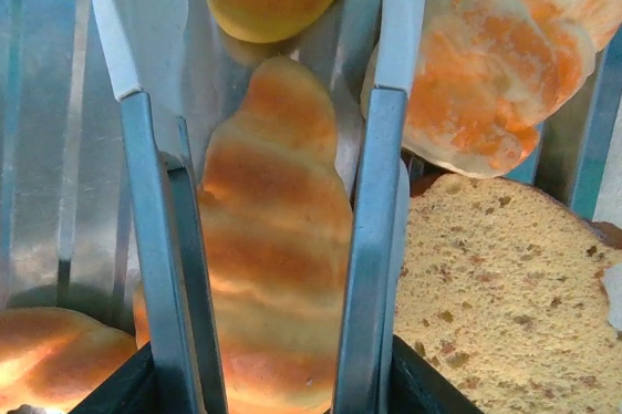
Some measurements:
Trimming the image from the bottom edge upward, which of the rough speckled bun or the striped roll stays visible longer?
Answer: the striped roll
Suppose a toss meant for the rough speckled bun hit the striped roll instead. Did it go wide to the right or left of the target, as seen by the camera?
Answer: left
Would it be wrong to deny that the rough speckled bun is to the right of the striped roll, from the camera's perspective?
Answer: yes
